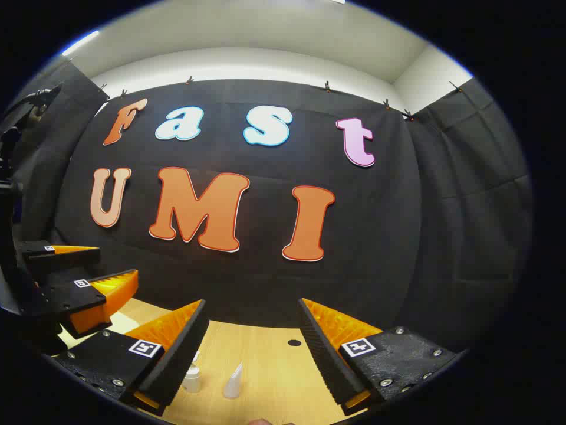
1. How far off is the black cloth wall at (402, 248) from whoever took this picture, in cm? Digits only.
72.0
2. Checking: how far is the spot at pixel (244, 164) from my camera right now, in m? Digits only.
0.660
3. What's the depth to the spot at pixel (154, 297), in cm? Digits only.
58.7
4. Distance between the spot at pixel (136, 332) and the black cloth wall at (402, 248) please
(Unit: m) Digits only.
0.914
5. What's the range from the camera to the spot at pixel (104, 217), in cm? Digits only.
53.9
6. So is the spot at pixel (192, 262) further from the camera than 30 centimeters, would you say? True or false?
True.
